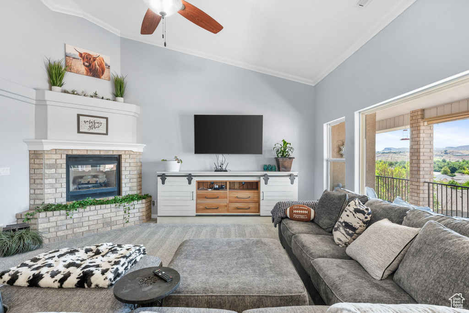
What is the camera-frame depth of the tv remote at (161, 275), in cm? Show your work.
Opposite edges: (155, 270), (171, 280)
Real size parallel to the image plane ≈ 12.2 cm
Size in the image = √((171 − 155)² + (280 − 270)²) = 19 px
Focal length ≈ 230 px
Depth = focal length × real size ÷ size in the image = 230 × 12.2 ÷ 19 = 147.7 cm
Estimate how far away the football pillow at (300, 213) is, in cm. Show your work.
Opposite edges: (286, 210), (314, 214)
Real size parallel to the image plane ≈ 35.2 cm
Size in the image = √((314 − 286)² + (214 − 210)²) = 28 px
Depth = focal length × real size ÷ size in the image = 230 × 35.2 ÷ 28 = 289.1 cm
